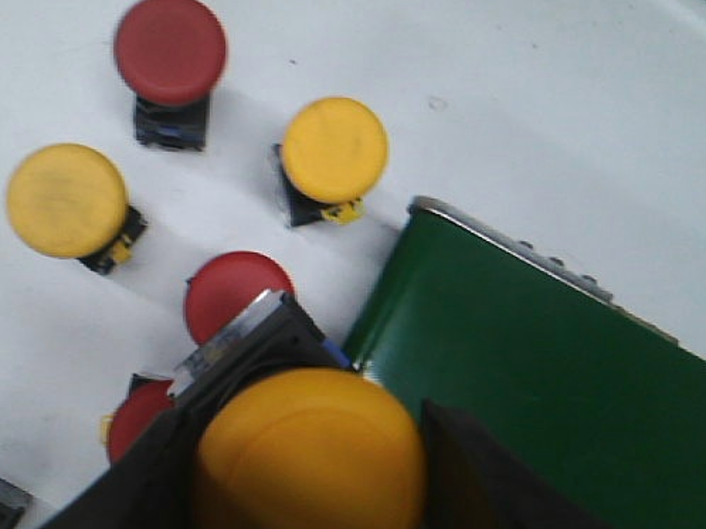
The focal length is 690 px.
Q1. If this photo were flipped horizontally, left to right, would the yellow-capped button at (311, 482) be on the left or right side of the yellow button at (68, 192)?
A1. Left

Q2. Which side edge, left or right, would the red button at (169, 43) leave the frame through if it took the longest horizontal path out?
A2. Right

Q3. If the camera were focused on the yellow button at (68, 192), would switching to the yellow-capped button at (311, 482) mean focusing nearer?
A3. Yes

Q4. If you read the image row by row starting at the top edge, which of the yellow-capped button at (311, 482) or the red button at (169, 43) comes up first?
A4. The red button

Q5. Splitting the image down the middle and listing items per half, on which half's list, right or left, does the yellow button at (68, 192) appear?
A5. Left

Q6. A tray lid slides in from the camera's right side. Which is hidden last: the red button at (169, 43) or the yellow-capped button at (311, 482)?
A6. The red button

